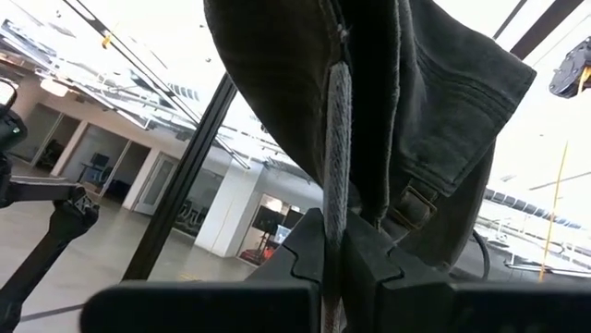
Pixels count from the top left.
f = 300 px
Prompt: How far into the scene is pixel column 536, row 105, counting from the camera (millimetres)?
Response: About 2492 mm from the camera.

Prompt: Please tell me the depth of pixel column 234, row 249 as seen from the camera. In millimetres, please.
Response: I'd say 5237 mm.

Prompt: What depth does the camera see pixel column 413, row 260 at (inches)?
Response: Roughly 2.6 in from the viewpoint.

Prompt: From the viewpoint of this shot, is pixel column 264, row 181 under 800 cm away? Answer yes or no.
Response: Yes.

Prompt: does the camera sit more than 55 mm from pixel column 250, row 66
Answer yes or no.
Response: Yes.

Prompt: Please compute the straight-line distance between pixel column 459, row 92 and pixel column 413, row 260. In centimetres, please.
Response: Approximately 10.9 cm.

